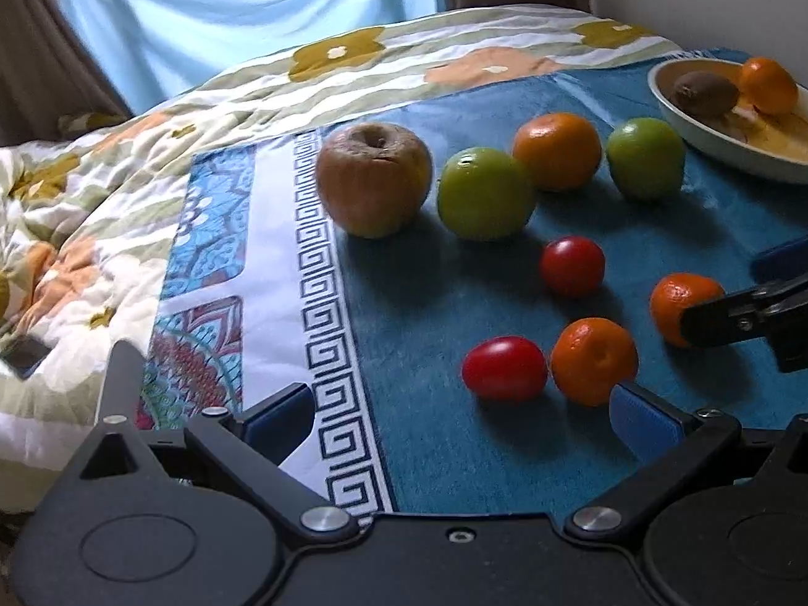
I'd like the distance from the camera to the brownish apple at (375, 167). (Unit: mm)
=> 242
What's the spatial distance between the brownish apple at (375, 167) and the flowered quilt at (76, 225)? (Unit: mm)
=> 919
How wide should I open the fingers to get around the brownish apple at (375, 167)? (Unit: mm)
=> 65
